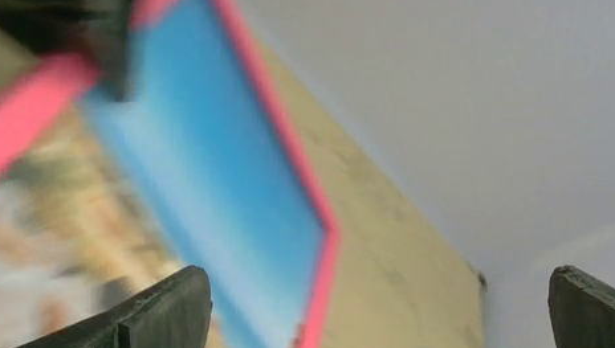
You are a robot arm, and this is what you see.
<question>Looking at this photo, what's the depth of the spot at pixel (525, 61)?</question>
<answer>Around 73.8 centimetres.</answer>
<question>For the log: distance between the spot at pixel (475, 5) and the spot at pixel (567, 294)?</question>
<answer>Around 65.1 centimetres.</answer>
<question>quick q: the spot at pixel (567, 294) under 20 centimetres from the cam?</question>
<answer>yep</answer>
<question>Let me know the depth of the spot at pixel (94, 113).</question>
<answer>I'd estimate 34.9 centimetres.</answer>
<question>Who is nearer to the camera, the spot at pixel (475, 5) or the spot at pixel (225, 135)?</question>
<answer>The spot at pixel (225, 135), by the look of it.</answer>
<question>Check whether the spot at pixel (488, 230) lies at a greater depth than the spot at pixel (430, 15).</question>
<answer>yep</answer>
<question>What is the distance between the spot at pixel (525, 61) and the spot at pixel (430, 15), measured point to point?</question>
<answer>About 14.0 centimetres apart.</answer>
